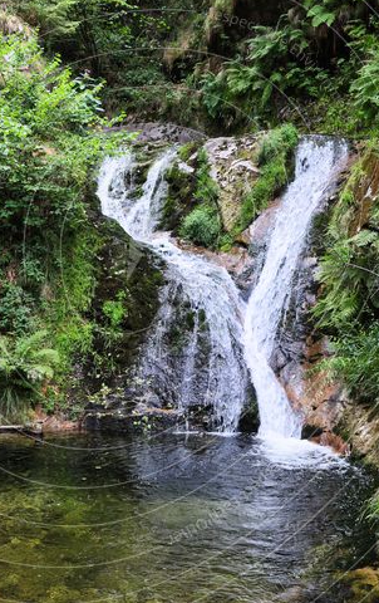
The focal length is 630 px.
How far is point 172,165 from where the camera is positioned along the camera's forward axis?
49.2ft

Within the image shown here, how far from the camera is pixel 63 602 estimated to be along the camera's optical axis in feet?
15.1

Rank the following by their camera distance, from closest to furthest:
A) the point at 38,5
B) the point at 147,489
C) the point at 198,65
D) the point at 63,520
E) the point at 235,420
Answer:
the point at 63,520
the point at 147,489
the point at 235,420
the point at 38,5
the point at 198,65

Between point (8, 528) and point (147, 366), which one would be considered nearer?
point (8, 528)

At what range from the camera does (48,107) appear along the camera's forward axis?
10.7 meters

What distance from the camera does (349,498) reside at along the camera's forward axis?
22.6ft

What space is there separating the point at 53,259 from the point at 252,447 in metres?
4.68

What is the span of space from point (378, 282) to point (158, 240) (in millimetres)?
6338

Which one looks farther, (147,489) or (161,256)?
(161,256)

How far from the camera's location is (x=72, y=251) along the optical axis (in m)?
11.2

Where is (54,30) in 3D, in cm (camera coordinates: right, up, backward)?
(-341, 686, -1560)

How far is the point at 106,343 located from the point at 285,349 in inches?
119

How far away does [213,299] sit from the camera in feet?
37.6

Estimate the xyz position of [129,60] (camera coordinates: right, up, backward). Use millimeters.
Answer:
(-1961, 7904, -20458)

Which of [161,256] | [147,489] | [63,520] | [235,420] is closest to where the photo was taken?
[63,520]

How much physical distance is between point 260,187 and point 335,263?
4.19 meters

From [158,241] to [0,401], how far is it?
5.51 m

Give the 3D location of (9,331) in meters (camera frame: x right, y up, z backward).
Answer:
(-2.90, -0.47, -10.04)

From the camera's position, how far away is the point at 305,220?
1190 centimetres

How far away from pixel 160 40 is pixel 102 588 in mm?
18916

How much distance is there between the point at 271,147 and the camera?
13.5 meters

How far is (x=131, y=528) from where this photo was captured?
240 inches
